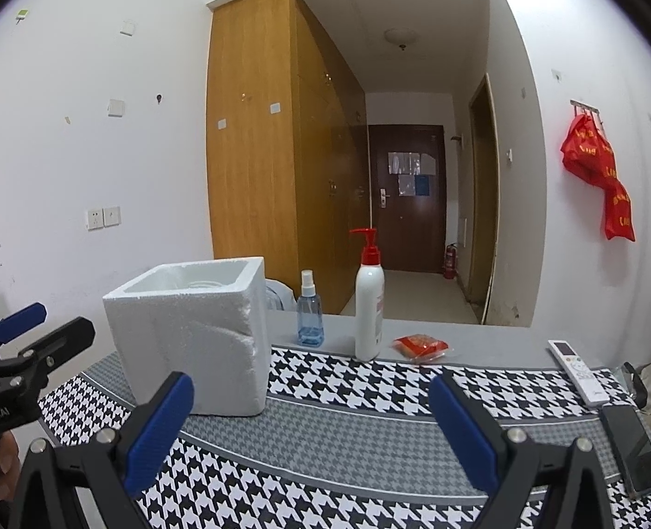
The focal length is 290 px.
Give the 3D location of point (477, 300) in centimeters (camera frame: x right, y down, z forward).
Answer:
(156.5, 33.1, 261.1)

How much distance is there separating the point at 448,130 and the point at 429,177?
0.746 metres

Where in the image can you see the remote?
(577, 372)

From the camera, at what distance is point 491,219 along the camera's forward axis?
7.829 ft

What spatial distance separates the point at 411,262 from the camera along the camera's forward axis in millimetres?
3848

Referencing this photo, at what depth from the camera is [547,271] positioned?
1054 millimetres

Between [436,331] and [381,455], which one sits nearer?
[381,455]

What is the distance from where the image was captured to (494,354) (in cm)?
40.9

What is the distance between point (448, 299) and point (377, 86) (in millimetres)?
2867

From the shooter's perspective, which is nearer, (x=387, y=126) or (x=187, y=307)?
(x=187, y=307)

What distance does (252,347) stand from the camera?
282 mm

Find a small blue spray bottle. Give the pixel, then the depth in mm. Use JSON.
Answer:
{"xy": [310, 311], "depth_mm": 468}

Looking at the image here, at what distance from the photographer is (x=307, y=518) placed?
167 millimetres

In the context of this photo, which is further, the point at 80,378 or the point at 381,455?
the point at 80,378

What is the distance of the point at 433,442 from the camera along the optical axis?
0.813ft

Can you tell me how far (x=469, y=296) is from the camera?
2.647 m

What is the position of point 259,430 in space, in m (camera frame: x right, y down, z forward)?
(-0.074, 0.187, 0.278)

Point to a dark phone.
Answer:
(632, 450)

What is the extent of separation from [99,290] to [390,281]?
3100 millimetres

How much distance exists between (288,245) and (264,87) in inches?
37.49

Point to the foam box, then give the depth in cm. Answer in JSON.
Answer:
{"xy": [194, 334], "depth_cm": 26.7}
